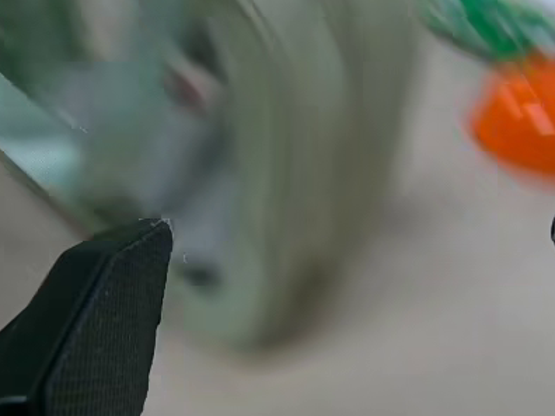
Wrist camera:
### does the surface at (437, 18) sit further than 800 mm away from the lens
nope

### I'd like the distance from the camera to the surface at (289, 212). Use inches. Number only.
6.9

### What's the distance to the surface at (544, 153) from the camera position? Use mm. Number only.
359

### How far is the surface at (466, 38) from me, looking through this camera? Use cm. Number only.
49.4

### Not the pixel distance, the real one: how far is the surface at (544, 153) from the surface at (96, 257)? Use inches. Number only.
13.7

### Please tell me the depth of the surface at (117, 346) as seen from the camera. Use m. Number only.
0.077

